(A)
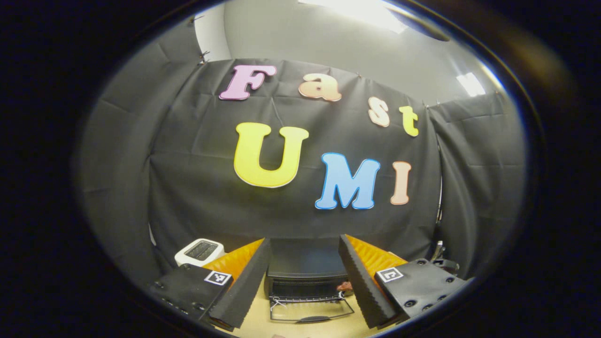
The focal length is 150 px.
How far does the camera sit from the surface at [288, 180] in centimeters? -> 68.4 centimeters.
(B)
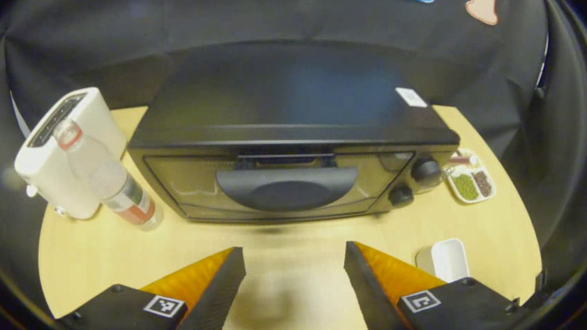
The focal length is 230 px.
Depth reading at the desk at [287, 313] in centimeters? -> 20.8 centimeters.
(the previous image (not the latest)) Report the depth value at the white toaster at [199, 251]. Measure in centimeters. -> 38.5 centimeters.
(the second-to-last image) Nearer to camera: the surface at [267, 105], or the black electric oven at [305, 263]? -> The black electric oven at [305, 263].
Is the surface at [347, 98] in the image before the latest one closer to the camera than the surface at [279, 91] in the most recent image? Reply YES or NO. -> NO.
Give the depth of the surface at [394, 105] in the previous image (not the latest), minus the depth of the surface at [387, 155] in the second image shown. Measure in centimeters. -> 64.6 centimeters.
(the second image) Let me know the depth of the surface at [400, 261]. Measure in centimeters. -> 11.0 centimeters.
